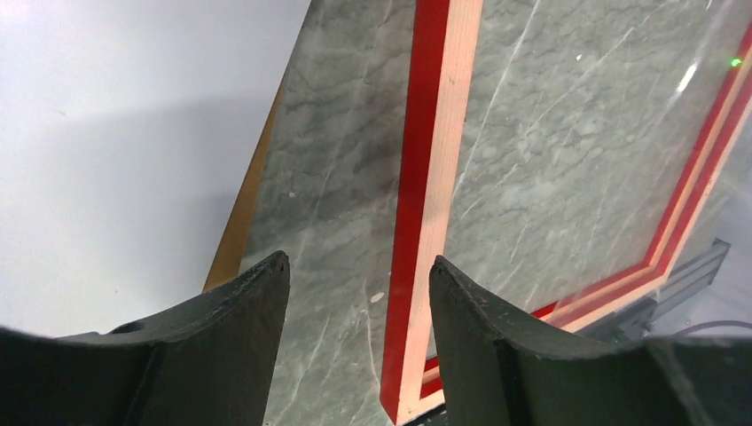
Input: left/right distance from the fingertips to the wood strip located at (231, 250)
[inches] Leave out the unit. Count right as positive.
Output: -2.0
